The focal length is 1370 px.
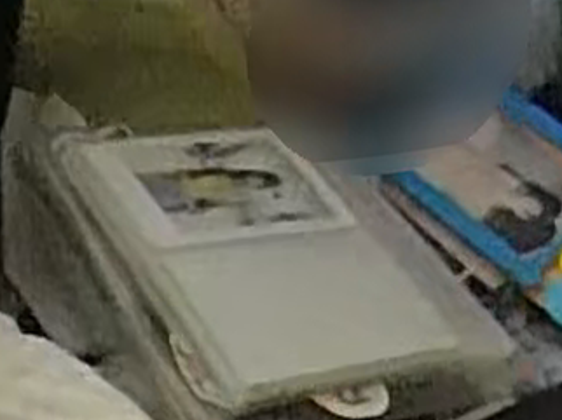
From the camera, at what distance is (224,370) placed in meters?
0.425

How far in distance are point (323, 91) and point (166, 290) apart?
0.251 meters

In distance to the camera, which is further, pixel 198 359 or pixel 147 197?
pixel 147 197

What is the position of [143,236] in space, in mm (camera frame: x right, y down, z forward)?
(-47, 9, 472)

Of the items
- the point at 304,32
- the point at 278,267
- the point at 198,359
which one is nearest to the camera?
the point at 198,359

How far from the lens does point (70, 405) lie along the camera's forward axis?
0.426 m

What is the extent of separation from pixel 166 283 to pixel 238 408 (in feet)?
0.185

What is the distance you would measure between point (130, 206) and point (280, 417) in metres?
0.105

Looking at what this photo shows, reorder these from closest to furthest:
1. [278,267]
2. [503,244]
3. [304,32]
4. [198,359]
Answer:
[198,359] → [278,267] → [503,244] → [304,32]

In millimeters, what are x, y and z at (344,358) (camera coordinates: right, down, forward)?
(20, 48, 443)

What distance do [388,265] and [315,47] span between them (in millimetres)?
187

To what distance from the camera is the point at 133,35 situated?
65.1cm

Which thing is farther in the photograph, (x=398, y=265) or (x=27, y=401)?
(x=398, y=265)

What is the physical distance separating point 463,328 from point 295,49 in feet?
0.720

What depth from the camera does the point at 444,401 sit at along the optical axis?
0.461m

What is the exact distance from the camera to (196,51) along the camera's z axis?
0.651 m

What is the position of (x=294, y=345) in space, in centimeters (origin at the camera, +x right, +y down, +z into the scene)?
(0.4, 4.4, 44.0)

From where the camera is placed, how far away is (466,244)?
53.9 cm

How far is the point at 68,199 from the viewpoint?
0.492 metres

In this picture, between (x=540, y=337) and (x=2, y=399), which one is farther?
(x=540, y=337)

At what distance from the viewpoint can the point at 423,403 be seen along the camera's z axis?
1.491 ft

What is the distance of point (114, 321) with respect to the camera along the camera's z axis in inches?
18.67

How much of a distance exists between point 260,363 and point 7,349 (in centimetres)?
8.4
